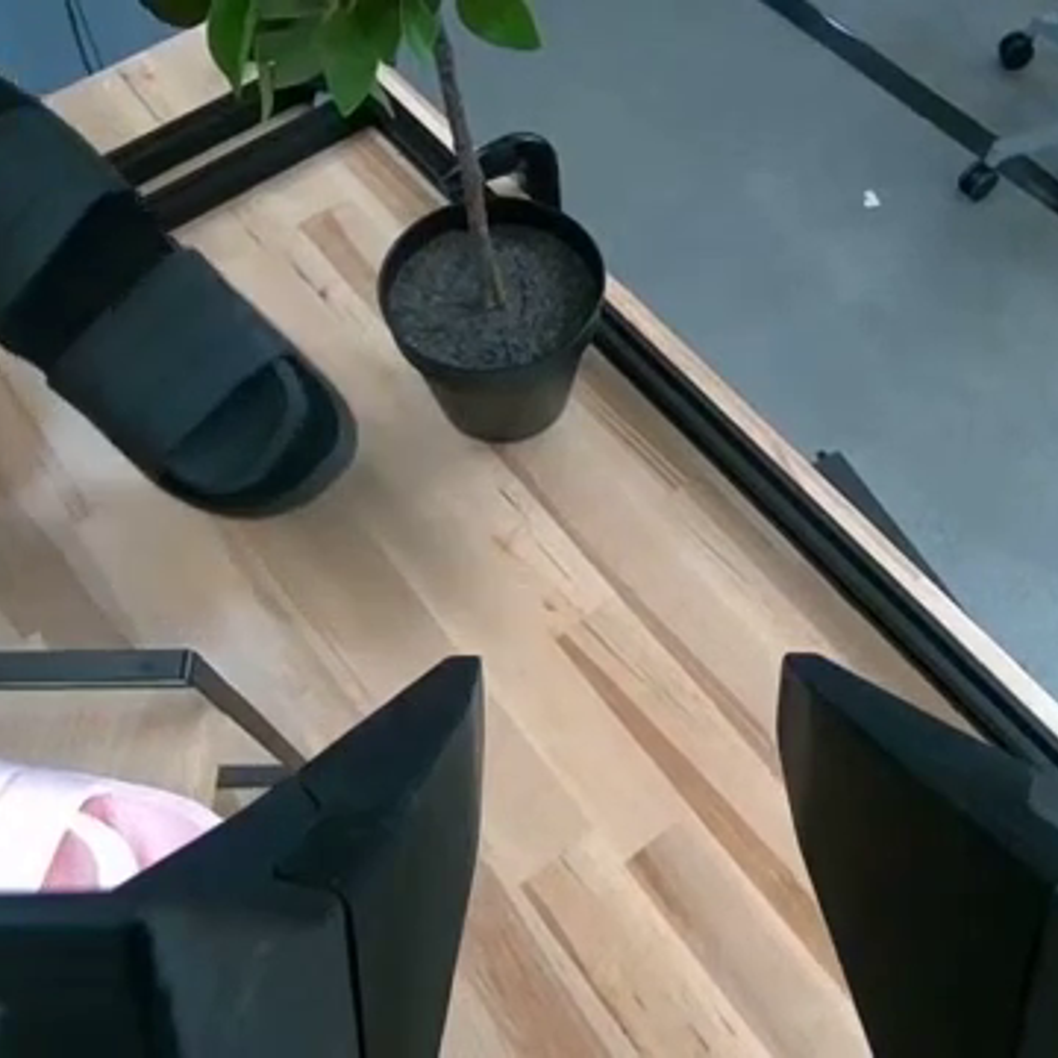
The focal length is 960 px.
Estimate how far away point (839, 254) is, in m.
1.810
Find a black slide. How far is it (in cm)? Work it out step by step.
Pixel: (107, 304)
Opposite edges: (40, 366), (168, 236)
Span in the image = √((168 - 40)² + (366 - 236)²) = 182 px
Actual span ≈ 8.0 cm
Distance from the camera = focal length × actual span / span in the image = 960 × 8.0 / 182 = 42.2 cm
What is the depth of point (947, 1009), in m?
0.071
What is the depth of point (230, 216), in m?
0.671
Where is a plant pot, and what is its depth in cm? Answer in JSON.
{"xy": [498, 395], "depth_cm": 51.5}
